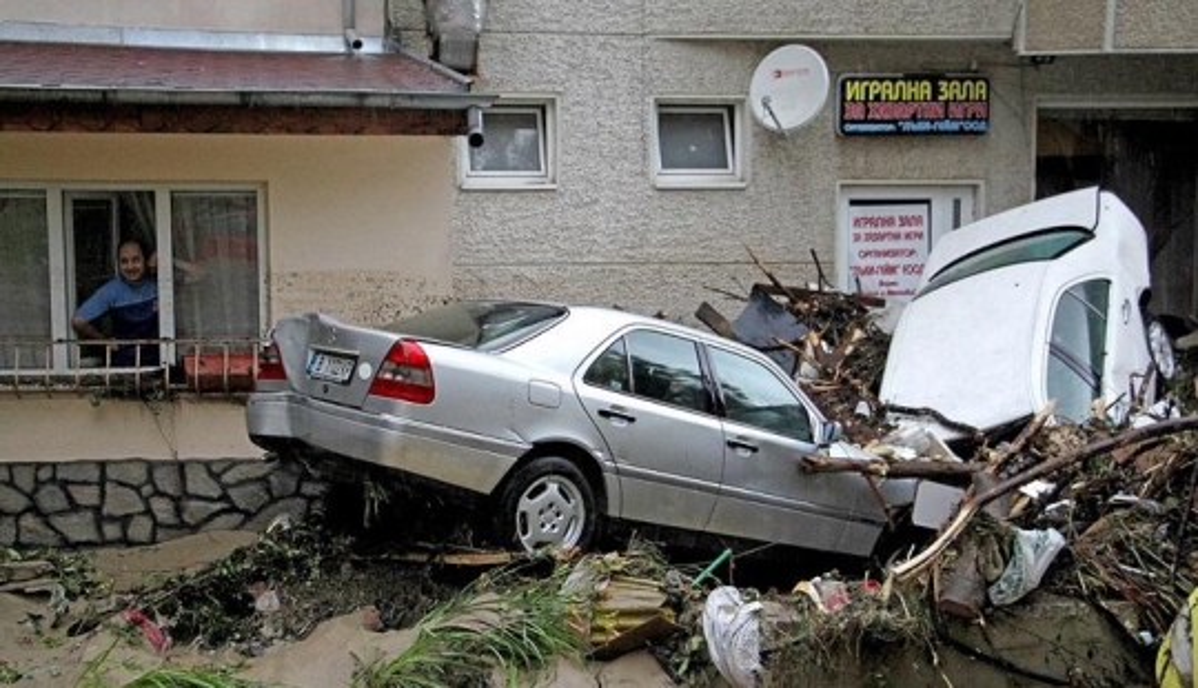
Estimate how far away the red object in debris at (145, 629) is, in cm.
726.6
